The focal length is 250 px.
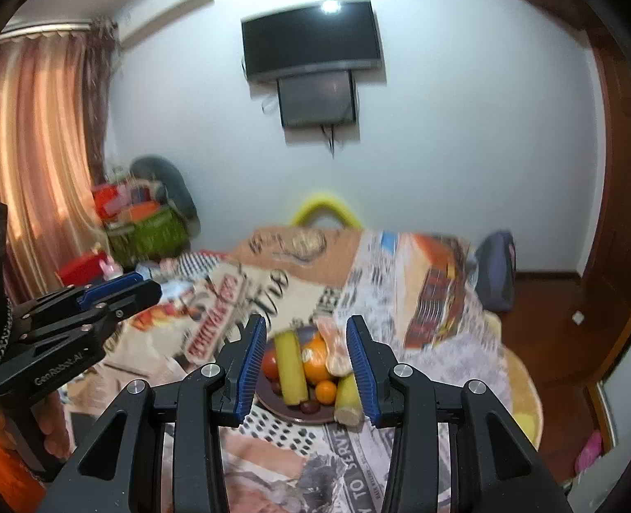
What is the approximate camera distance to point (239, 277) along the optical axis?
0.62 metres

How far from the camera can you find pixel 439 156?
3.903ft

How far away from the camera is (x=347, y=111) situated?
1118 millimetres

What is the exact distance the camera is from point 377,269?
59.7 centimetres

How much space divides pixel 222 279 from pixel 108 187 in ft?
5.18

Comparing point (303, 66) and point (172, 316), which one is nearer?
point (172, 316)

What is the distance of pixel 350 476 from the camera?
0.716ft

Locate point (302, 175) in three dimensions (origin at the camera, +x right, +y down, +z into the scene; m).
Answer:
(-0.072, -0.460, 1.395)

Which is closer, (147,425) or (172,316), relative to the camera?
(147,425)

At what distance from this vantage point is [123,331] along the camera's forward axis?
1.421 feet

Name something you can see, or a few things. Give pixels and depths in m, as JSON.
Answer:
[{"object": "red tomato", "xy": [271, 365], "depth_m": 0.347}, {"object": "printed newspaper-pattern cloth", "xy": [370, 461], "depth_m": 0.236}]

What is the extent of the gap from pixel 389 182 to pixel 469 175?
0.48 metres

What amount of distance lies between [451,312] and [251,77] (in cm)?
140.4

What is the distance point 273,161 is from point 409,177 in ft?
2.53

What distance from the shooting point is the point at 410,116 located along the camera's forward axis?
112.3 centimetres

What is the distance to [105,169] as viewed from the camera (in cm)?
142.3

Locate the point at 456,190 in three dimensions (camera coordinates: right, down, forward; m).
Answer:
(0.803, -0.373, 1.249)
